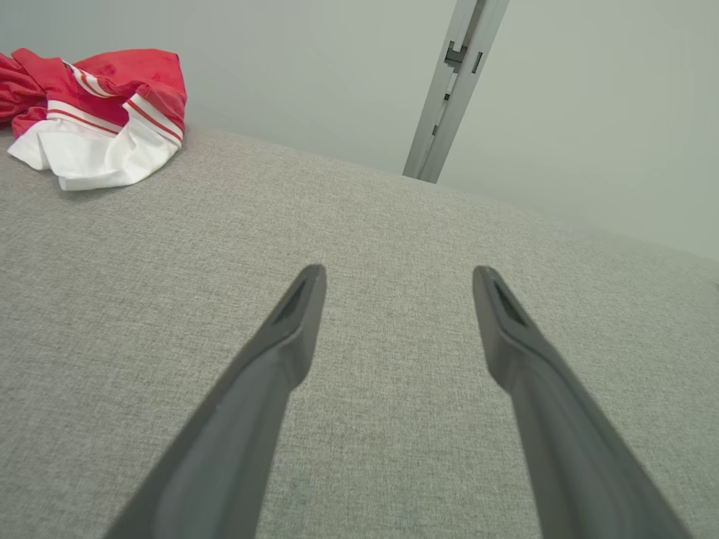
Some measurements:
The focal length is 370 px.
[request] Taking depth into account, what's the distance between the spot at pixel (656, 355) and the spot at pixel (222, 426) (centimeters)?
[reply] approx 33.0 centimeters
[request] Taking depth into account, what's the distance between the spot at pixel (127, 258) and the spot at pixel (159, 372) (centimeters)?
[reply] approx 8.6 centimeters
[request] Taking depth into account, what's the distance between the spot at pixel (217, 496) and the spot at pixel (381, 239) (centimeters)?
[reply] approx 25.4 centimeters
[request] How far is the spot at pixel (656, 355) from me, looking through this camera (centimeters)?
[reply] About 26.6 centimeters.
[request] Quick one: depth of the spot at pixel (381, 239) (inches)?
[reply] Roughly 11.8 inches from the viewpoint.
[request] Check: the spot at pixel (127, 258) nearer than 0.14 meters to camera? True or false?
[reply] false
